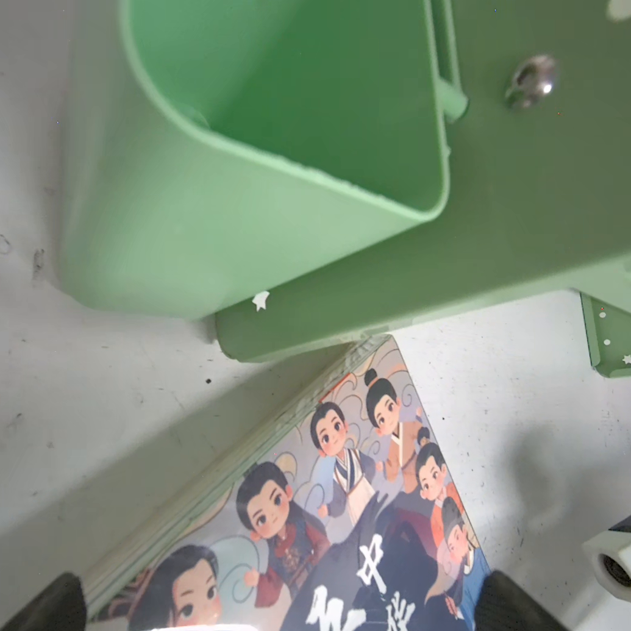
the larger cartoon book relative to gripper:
Right: 3 mm, down: 44 mm, forward: 27 mm
